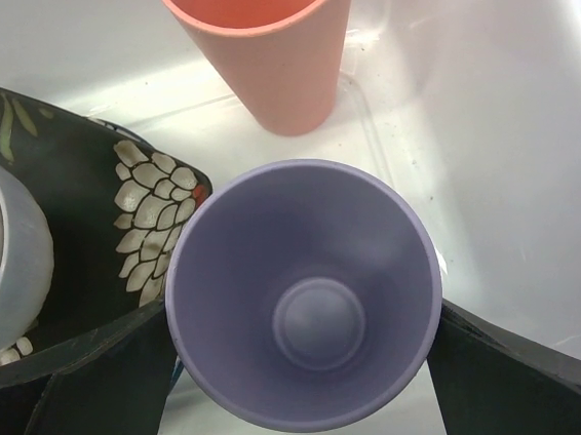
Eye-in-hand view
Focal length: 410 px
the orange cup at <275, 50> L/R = left
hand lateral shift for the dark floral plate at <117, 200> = 105 mm left
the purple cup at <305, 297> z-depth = 193 mm
